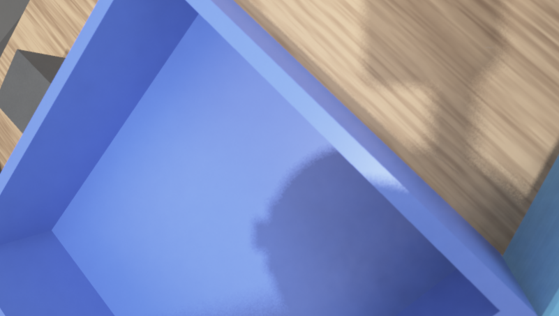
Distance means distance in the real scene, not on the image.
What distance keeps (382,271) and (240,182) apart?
7.7 cm

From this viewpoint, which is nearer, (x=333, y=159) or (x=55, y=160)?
(x=333, y=159)

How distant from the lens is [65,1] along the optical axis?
0.213 meters

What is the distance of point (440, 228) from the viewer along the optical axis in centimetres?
10.1

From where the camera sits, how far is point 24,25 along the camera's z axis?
0.228m

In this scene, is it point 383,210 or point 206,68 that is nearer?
point 383,210

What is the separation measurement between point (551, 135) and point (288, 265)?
12.0 centimetres

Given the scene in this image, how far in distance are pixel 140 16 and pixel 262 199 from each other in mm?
97

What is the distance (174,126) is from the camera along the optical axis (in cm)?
18.9

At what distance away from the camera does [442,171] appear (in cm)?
14.5

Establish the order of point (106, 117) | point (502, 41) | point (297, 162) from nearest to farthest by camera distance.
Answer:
point (502, 41)
point (297, 162)
point (106, 117)

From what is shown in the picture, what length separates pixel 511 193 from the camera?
0.137 m

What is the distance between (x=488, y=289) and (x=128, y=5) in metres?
0.160

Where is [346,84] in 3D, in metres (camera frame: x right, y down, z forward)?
(0.029, -0.032, 0.156)

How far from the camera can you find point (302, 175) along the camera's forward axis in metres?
0.165

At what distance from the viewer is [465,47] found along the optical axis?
0.453 ft

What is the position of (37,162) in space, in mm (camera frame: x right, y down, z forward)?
(-117, 2, 175)

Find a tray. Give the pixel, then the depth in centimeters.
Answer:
(220, 191), 18.2 centimeters
